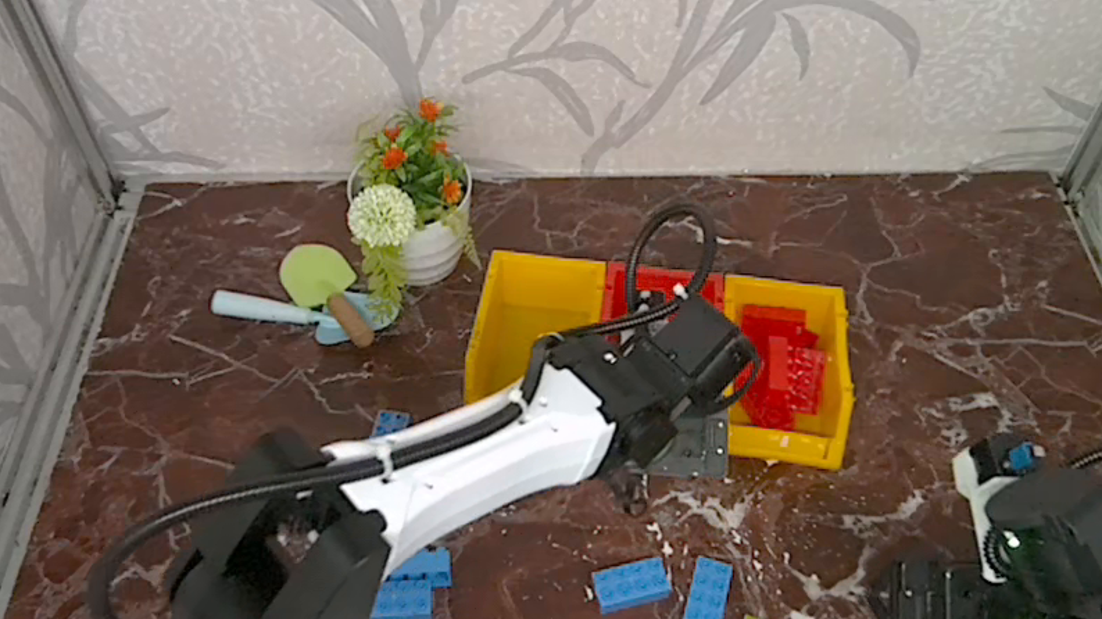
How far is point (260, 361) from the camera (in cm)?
107.2
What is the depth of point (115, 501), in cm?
96.7
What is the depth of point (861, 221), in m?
1.197
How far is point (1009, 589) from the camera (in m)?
0.627
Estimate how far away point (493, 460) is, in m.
0.558
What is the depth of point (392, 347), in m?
1.071
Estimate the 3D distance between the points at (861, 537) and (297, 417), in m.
0.558
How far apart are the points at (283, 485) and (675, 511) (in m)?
0.536
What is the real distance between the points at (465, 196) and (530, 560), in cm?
37.4
